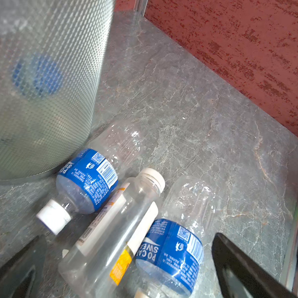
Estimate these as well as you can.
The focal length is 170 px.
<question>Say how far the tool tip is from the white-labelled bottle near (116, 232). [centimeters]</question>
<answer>Around 8.4 cm, I'd say.</answer>
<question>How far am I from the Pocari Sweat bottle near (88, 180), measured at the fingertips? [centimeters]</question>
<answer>I'd put it at 10.1 cm.</answer>
